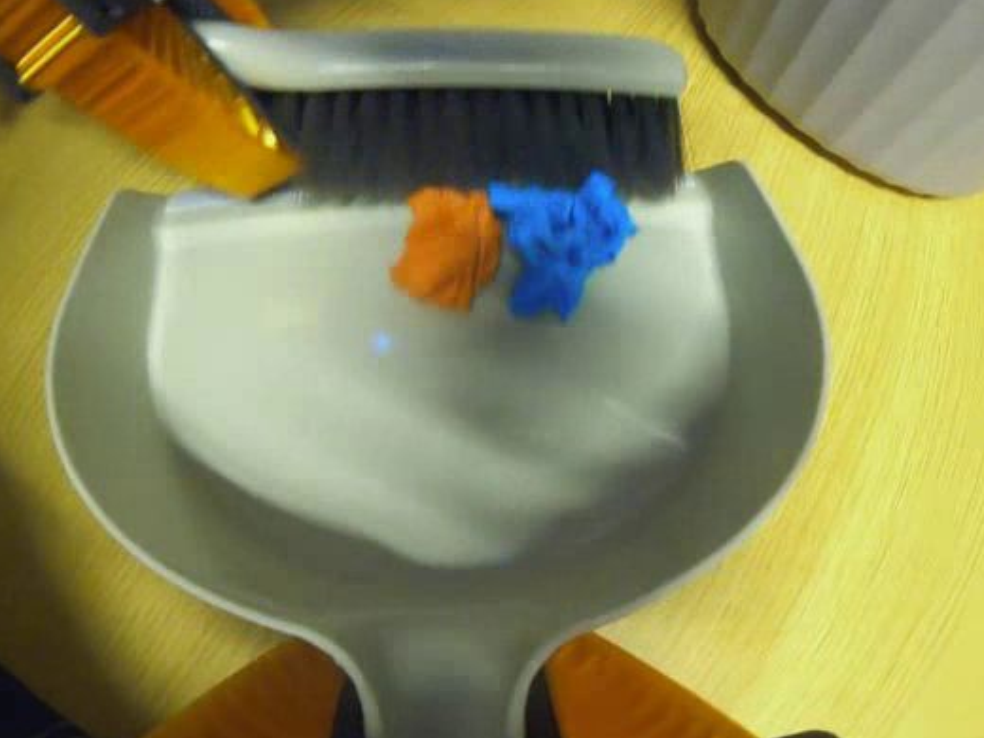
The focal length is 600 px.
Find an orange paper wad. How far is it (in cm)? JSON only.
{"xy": [449, 248], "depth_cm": 18.1}
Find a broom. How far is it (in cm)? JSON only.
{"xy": [458, 87], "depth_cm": 16.7}
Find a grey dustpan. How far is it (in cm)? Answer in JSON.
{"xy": [439, 419], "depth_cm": 17.6}
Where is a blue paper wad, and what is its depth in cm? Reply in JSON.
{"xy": [562, 239], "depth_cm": 18.0}
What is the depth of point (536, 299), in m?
0.181
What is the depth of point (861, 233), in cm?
20.2
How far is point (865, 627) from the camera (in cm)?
15.9
